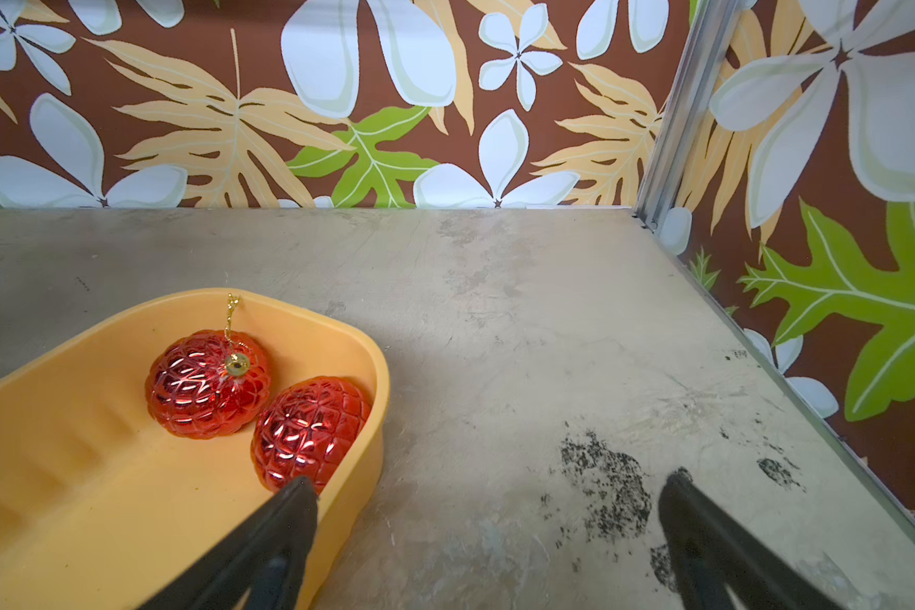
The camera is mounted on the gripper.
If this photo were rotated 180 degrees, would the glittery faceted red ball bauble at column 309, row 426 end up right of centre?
Yes.
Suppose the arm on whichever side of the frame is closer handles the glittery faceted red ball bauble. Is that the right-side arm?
No.
